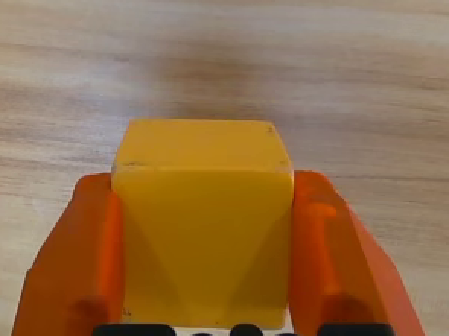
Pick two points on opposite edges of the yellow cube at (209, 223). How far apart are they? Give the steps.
Actual span ~ 3.7 cm
Edge pixels: (125, 223), (289, 223)
Apparent span = 289 - 125 = 164 px
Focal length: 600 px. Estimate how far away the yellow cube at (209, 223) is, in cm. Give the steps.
Depth = focal length * actual span / apparent span = 600 * 3.7 / 164 = 13.5 cm
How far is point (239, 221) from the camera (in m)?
0.13
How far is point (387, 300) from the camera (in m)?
0.10
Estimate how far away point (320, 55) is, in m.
0.23
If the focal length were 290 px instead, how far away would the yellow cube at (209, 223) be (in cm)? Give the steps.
Depth = focal length * actual span / apparent span = 290 * 3.7 / 164 = 6.5 cm
